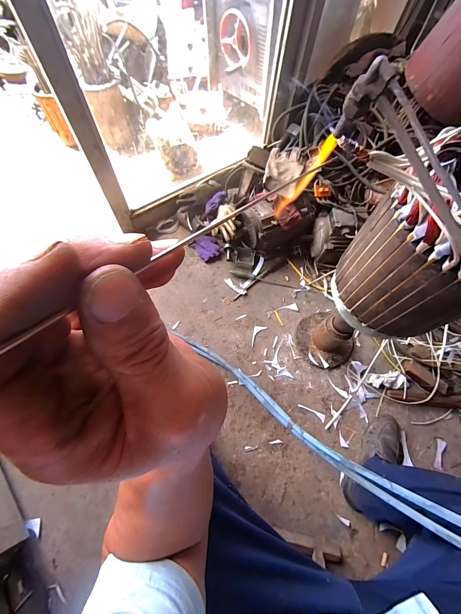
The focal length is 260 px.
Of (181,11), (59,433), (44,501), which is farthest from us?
(181,11)

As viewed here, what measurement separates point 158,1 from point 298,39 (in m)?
0.966

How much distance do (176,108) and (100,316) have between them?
147.8cm

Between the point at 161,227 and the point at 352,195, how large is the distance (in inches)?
30.08

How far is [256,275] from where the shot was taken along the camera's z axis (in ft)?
3.359

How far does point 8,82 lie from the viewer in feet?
4.537

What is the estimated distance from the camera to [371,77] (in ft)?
0.712

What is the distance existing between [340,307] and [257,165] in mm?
640

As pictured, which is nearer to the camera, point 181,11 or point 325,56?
point 325,56

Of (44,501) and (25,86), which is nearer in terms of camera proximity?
(44,501)

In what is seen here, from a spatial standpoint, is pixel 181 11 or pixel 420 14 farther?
pixel 181 11

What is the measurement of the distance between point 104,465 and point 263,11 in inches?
56.23

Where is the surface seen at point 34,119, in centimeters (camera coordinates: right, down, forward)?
(-99.3, -95.3, 133.1)

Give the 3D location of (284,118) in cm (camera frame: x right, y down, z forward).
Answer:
(21.1, -74.0, 103.1)

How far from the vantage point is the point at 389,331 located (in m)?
0.517

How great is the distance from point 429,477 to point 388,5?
1.886m

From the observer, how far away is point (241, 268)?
1.037m

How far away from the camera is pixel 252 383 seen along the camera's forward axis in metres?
0.823

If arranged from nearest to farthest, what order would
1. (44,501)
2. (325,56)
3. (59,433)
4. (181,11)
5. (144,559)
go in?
(59,433)
(144,559)
(44,501)
(325,56)
(181,11)

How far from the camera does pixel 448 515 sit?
42.2 centimetres

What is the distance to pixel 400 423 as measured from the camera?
32.99 inches

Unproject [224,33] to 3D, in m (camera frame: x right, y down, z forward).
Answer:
(-0.025, -1.114, 1.066)

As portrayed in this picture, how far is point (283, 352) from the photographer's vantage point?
36.39 inches
